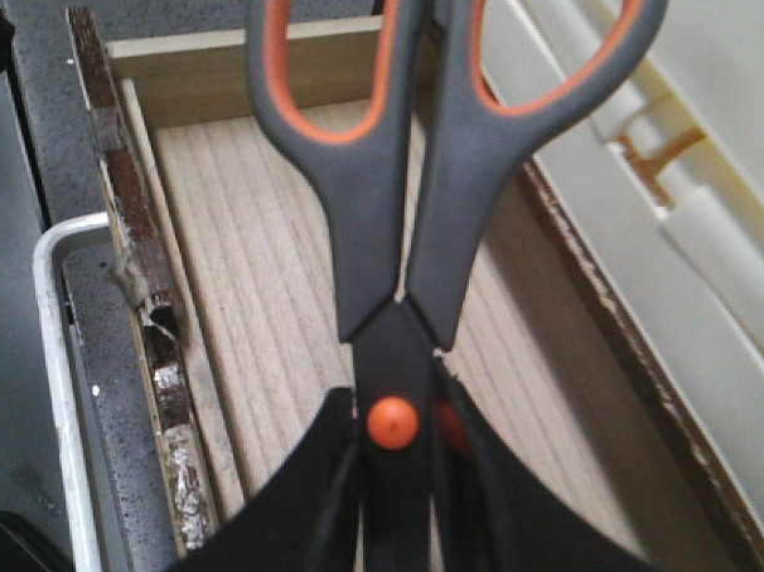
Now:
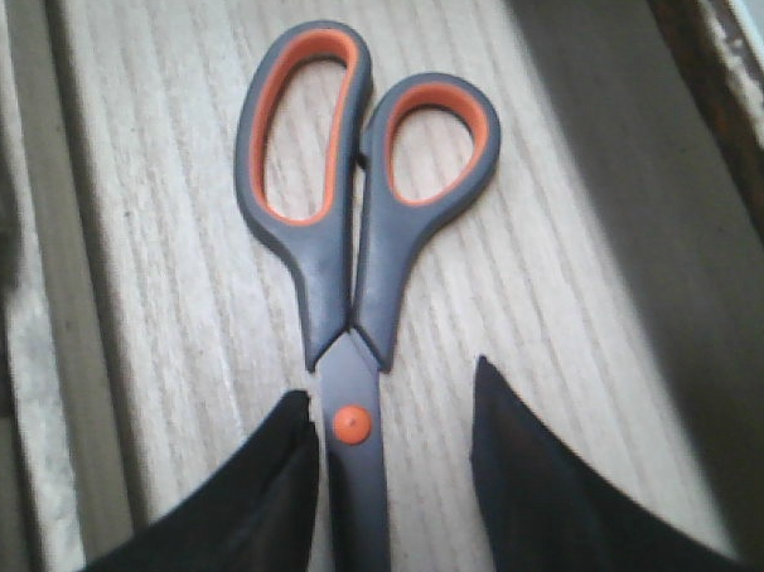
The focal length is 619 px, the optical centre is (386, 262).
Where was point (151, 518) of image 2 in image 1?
[253, 494]
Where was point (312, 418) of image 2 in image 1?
on the gripper
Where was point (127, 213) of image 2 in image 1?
[218, 308]
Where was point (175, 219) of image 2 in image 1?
[248, 310]
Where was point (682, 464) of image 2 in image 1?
[583, 444]
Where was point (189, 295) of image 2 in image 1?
[261, 356]
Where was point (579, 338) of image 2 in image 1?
[509, 368]
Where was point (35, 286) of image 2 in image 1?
[200, 345]
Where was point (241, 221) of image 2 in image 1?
[288, 308]
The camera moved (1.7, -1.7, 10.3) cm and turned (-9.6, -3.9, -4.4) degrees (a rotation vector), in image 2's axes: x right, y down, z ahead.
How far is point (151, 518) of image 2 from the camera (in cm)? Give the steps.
Match in image 1: (253, 494)
Lens distortion: small
With the camera's turn undone = (253, 494) rotated by (9.6, 3.9, 4.4) degrees = (289, 371)
Shift in y = 371 - 518 = -147 px
Pixels from centre = 371 - 262 = 109 px
Depth = (focal length * move down - pixels from centre * move ahead) / shift = (619 * (-1.7) - 109 * 10.3) / (-147) = (-1052.3 - 1122.7) / (-147) = -2175 / (-147) = 14.8 cm
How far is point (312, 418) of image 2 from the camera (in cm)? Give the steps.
Match in image 1: it moves with the camera, so can't triangulate
Depth by eye: about 10.2 cm
